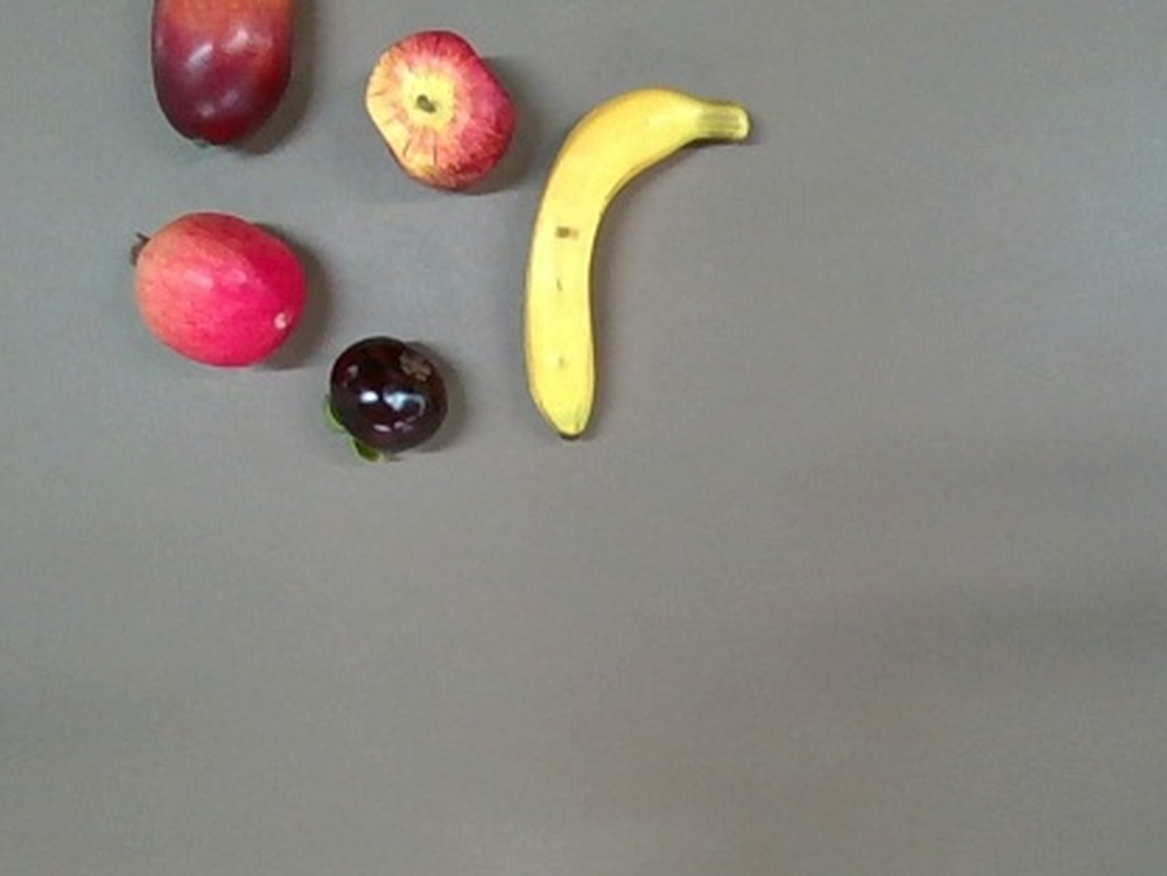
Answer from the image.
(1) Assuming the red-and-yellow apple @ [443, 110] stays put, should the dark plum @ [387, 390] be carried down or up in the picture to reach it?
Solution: up
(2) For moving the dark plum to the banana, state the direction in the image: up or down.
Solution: up
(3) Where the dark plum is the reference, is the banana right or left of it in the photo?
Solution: right
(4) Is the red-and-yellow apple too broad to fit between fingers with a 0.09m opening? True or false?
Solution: False
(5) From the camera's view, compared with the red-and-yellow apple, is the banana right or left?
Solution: right
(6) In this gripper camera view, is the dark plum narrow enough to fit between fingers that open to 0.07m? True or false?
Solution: True
